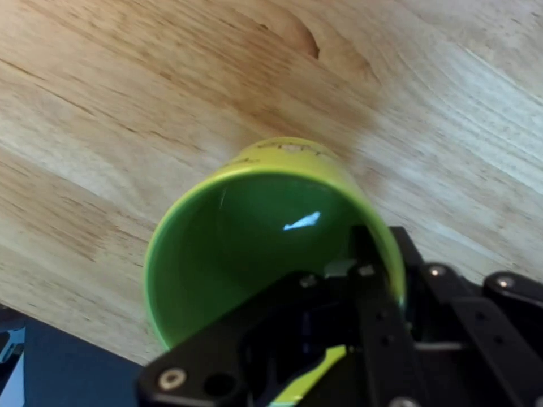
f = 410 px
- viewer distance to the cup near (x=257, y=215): 22 cm.
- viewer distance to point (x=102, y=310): 33 cm.
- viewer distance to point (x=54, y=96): 28 cm.
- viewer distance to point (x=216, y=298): 18 cm.
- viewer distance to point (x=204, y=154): 28 cm.
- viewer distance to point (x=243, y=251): 22 cm.
